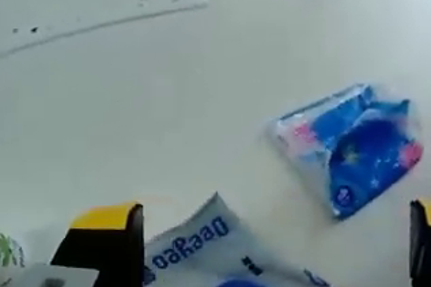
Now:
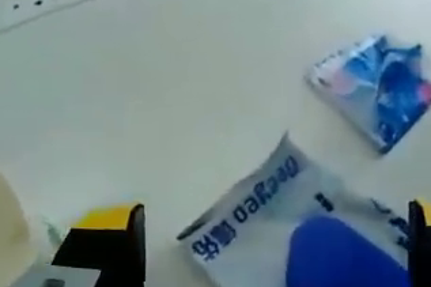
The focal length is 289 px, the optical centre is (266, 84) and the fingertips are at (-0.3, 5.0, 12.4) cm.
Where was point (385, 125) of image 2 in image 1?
[347, 190]
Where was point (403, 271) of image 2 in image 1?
out of view
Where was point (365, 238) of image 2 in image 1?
out of view
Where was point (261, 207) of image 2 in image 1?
[183, 259]
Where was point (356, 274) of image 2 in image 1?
out of view
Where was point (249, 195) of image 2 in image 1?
[169, 247]
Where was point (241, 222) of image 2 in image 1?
[162, 269]
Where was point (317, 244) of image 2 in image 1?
out of view
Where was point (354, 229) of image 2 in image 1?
out of view
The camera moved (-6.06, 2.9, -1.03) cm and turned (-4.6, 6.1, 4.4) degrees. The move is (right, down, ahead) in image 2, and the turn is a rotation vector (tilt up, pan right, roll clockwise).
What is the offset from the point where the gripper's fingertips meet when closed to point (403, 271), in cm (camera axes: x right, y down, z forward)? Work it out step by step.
Same point in image 1: out of view, so can't triangulate
Depth ≈ 16.5 cm
Right of the camera ≈ 10.2 cm
Down from the camera ≈ 13.9 cm
Offset = (right, down, depth) − fingertips = (10.2, 13.9, 16.5) − (-0.3, 5.0, 12.4) = (10.5, 8.9, 4.1) cm
Would closing now pinch that exact spot? no
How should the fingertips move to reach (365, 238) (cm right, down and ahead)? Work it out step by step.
Same point in image 1: out of view, so can't triangulate
Depth ≈ 17.9 cm
Right of the camera ≈ 7.1 cm
Down from the camera ≈ 11.1 cm
Offset = (right, down, depth) − fingertips = (7.1, 11.1, 17.9) − (-0.3, 5.0, 12.4) = (7.4, 6.1, 5.5) cm
Would closing now pinch that exact spot? no
